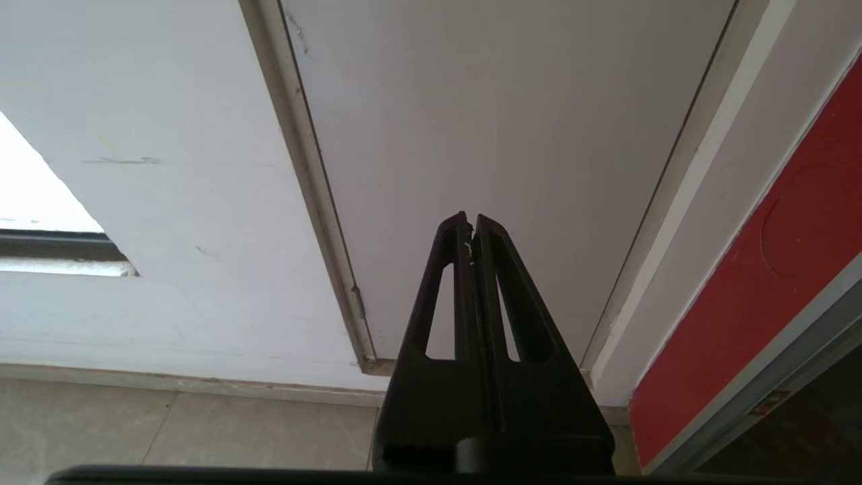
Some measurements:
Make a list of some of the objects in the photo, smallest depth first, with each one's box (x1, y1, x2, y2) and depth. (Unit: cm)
- red panel: [630, 63, 862, 465], 51.3 cm
- white door: [283, 0, 733, 361], 58.7 cm
- window: [0, 112, 137, 276], 94.1 cm

